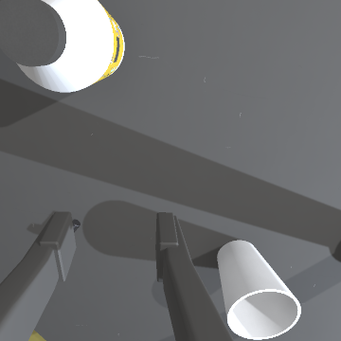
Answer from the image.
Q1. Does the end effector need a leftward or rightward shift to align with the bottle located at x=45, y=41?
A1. left

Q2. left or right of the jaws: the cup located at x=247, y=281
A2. right

